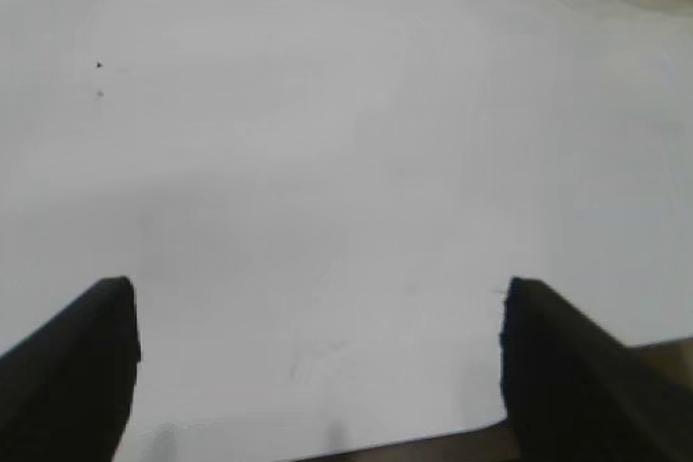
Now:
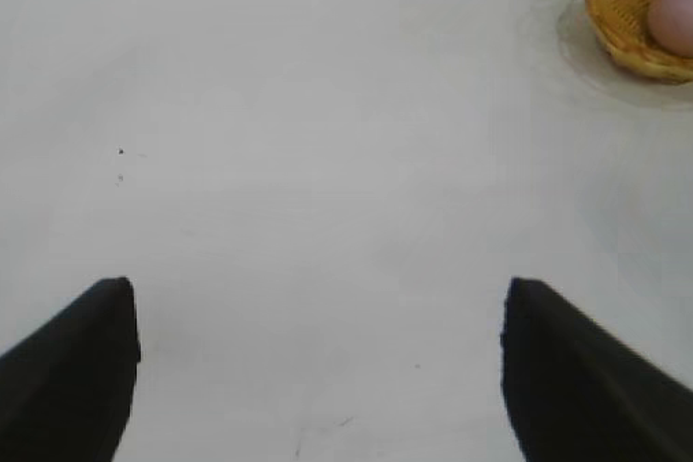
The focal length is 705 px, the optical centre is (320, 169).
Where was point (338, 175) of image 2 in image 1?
[331, 89]
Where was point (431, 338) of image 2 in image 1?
[427, 260]
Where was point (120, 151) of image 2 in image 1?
[98, 64]
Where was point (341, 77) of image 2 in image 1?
out of view
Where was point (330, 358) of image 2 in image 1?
[325, 282]
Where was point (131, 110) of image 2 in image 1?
[108, 16]
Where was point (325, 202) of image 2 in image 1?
[319, 119]
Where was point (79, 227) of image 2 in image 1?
[61, 147]
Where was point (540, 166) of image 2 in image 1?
[543, 77]
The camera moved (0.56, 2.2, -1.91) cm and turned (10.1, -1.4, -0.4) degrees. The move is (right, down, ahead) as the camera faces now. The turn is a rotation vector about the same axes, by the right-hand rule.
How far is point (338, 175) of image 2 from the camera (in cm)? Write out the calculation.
Same point in image 1: (331, 89)
Lens distortion: small
Without the rotation = (331, 89) rotated by (-10.1, 1.4, 0.4) degrees = (348, 214)
Disparity in y = 214 - 175 = 39 px
Pixels from centre = 214 - 169 = 45 px
Depth = (focal length · move down - pixels from centre · move ahead) / disparity = (705 · 2.2 - 45 · (-1.91)) / 39 = (1551 - (-85.95)) / 39 = 1636.95 / 39 = 42.0 cm
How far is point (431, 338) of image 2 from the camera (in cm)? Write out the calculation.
Same point in image 1: (427, 260)
Lens distortion: small
Without the rotation = (427, 260) rotated by (-10.1, 1.4, 0.4) degrees = (448, 392)
Disparity in y = 392 - 338 = 54 px
Pixels from centre = 392 - 169 = 223 px
Depth = (focal length · move down - pixels from centre · move ahead) / disparity = (705 · 2.2 - 223 · (-1.91)) / 54 = (1551 - (-425.93)) / 54 = 1976.93 / 54 = 36.6 cm
